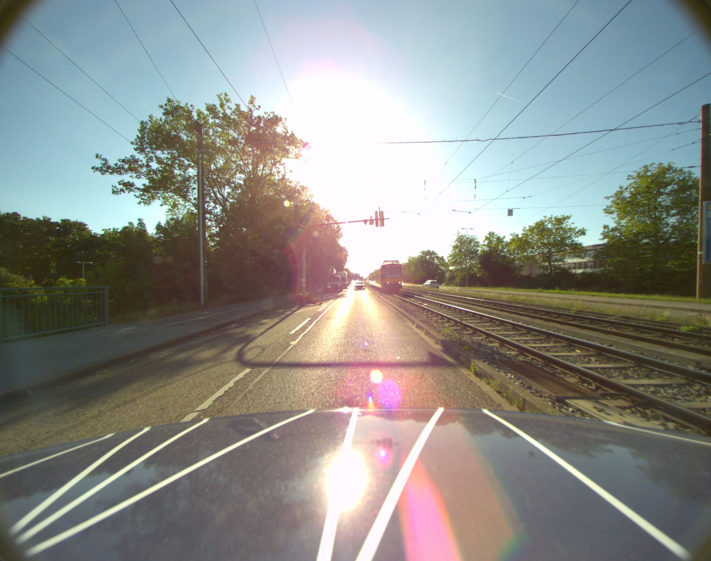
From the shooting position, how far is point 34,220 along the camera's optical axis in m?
41.2

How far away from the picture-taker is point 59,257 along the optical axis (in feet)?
157

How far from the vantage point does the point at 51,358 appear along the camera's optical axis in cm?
536

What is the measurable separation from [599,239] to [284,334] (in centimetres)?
4200

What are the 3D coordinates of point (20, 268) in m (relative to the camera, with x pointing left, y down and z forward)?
(60.11, -2.61, 44.55)

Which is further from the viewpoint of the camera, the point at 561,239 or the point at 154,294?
the point at 561,239

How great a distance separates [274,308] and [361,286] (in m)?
27.8

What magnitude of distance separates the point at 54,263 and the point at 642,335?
67.2 meters

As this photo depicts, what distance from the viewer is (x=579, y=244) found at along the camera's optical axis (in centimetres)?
3582

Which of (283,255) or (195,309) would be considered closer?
(195,309)

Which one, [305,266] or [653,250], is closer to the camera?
[653,250]

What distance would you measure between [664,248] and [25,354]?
140 feet

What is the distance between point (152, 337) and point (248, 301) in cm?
1145

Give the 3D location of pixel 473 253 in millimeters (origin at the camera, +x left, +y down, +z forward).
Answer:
(-26723, -6871, 57450)

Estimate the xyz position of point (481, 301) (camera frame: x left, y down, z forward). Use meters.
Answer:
(-8.63, 1.23, 17.28)

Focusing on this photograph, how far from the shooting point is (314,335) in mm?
7668

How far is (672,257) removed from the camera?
2485cm

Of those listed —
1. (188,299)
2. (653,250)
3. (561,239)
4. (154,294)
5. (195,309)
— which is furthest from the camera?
(561,239)

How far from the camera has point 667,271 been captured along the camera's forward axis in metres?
27.2

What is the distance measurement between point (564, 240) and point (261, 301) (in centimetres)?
4213

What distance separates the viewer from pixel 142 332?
808 centimetres

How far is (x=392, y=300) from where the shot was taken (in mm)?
19004

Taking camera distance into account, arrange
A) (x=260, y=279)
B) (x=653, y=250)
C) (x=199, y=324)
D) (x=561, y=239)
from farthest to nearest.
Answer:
(x=561, y=239) → (x=653, y=250) → (x=260, y=279) → (x=199, y=324)
